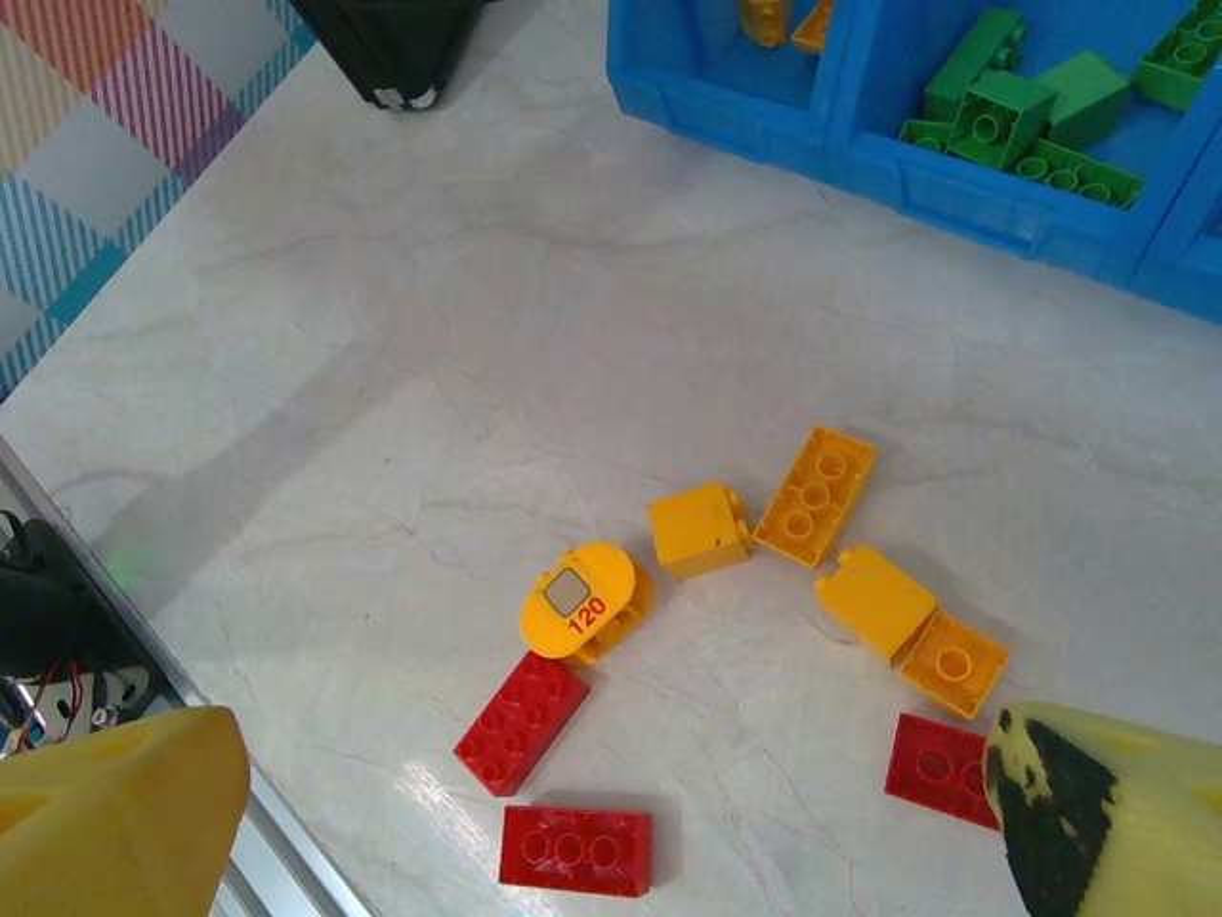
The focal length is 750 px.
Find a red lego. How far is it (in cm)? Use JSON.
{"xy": [554, 849], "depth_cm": 32.6}
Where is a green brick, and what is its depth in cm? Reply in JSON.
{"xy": [1007, 106], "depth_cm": 34.8}
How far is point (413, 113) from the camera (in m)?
0.591
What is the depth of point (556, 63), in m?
0.556
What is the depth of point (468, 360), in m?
0.474
